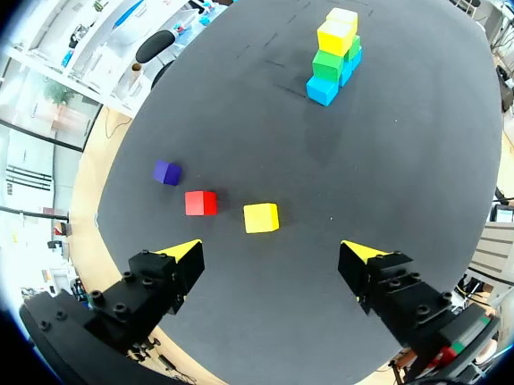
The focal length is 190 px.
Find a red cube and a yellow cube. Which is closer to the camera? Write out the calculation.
Red cube: at (200, 202), depth ≈ 21.8 cm
Yellow cube: at (262, 217), depth ≈ 19.3 cm
Compare the depths: 19.3 < 21.8
Closer: yellow cube
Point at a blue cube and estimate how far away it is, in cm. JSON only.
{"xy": [321, 90], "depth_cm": 20.2}
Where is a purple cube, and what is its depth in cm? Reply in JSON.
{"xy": [166, 172], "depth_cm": 24.5}
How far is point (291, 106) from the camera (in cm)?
23.9
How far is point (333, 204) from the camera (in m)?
0.204
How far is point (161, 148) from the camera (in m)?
0.292
